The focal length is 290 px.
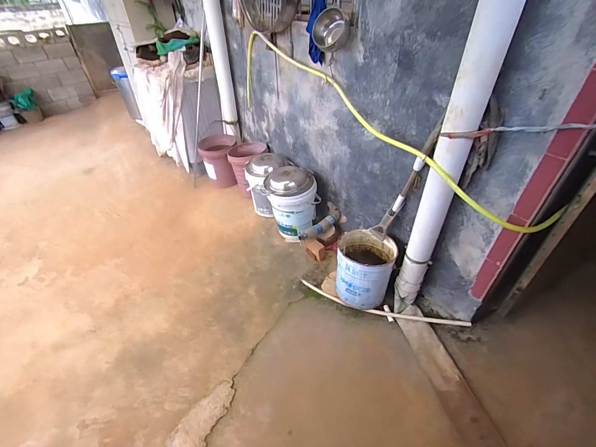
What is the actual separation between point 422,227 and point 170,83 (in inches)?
78.56

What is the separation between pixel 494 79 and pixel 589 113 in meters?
0.25

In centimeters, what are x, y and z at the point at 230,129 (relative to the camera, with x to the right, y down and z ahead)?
(-56.5, -78.5, 245.6)

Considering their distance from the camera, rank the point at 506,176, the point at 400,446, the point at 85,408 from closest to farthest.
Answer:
the point at 506,176 < the point at 400,446 < the point at 85,408

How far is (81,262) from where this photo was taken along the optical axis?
2030mm

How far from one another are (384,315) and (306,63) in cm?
143.6

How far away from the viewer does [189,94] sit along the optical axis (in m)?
2.24

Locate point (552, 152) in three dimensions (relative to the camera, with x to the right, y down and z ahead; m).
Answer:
(0.811, -0.226, 0.938)

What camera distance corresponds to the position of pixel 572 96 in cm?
77.9

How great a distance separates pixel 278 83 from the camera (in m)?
1.83

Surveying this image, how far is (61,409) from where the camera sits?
134.9cm

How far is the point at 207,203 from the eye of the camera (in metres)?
2.39

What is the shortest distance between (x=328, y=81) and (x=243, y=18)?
825mm

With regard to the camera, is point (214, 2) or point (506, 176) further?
point (214, 2)

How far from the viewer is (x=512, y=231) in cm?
109.0

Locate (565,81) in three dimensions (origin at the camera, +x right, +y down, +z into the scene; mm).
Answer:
(704, -373, 774)

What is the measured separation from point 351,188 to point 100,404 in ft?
5.38

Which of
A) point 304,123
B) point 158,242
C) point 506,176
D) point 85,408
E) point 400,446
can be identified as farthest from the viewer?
point 158,242

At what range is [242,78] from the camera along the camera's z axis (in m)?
2.14

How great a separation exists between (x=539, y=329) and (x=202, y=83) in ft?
8.81

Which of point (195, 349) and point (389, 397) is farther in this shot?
point (195, 349)

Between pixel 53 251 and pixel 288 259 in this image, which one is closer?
pixel 288 259

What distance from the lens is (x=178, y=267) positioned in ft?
6.29
